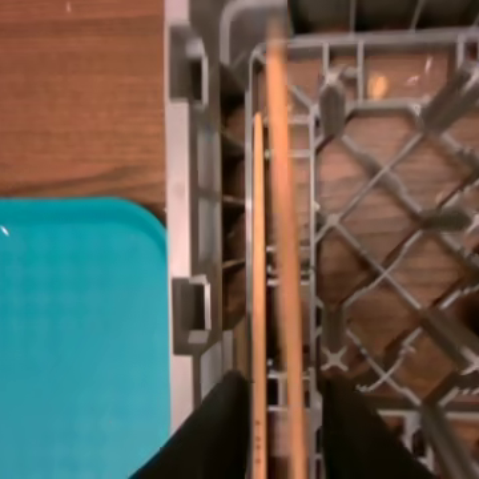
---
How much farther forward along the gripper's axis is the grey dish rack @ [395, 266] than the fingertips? 146 mm
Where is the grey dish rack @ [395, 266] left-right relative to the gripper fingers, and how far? 63 mm to the right
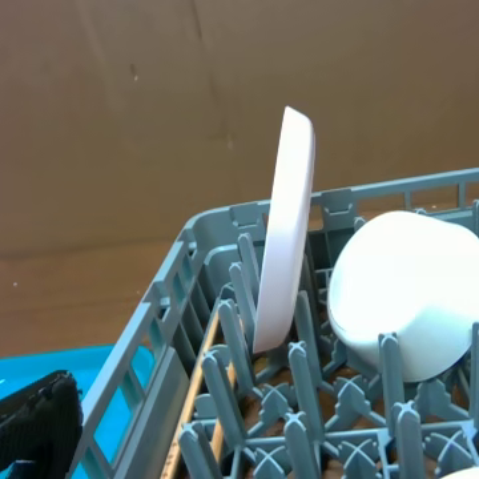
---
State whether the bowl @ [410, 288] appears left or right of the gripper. Right
